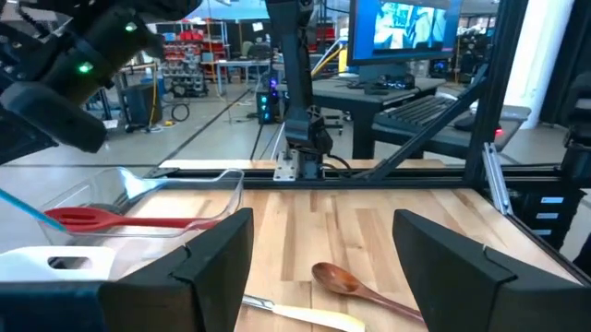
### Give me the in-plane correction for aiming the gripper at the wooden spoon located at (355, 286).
right 6.3 cm, down 21.7 cm

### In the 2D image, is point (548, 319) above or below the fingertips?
below

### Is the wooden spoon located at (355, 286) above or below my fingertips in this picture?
below

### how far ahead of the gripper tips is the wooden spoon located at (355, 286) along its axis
21.2 cm

